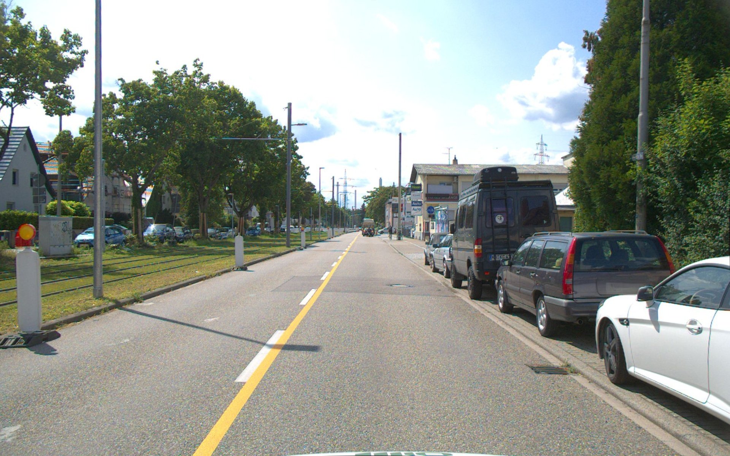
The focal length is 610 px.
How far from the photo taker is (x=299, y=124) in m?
44.7

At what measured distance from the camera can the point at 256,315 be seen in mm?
10050

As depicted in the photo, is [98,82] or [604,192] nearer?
[98,82]

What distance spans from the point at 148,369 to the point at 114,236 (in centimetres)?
3214

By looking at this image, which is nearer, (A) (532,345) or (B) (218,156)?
(A) (532,345)

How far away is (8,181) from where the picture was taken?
49.0 m

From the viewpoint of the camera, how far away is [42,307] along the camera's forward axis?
33.5 ft

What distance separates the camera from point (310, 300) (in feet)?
40.5

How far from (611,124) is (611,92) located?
106 cm

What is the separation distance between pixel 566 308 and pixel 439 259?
524 inches

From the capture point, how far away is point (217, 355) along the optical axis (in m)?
6.96

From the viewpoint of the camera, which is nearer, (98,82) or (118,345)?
(118,345)

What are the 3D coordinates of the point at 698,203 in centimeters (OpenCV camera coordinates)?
(870, -54, 1630)

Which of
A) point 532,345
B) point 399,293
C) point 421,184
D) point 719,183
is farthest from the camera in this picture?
point 421,184

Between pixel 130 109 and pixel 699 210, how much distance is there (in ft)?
106

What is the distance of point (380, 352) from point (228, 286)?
28.8ft

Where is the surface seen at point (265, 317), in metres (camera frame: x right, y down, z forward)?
(-1.71, 1.45, 10.03)

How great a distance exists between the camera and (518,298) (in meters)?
10.5

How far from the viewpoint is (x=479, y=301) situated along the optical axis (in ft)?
43.3

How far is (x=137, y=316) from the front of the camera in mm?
10155

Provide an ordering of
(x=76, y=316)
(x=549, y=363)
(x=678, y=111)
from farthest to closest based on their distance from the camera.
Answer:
(x=678, y=111), (x=76, y=316), (x=549, y=363)

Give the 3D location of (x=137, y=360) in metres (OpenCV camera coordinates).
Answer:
(-2.56, 1.42, 6.72)

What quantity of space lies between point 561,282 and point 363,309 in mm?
4225
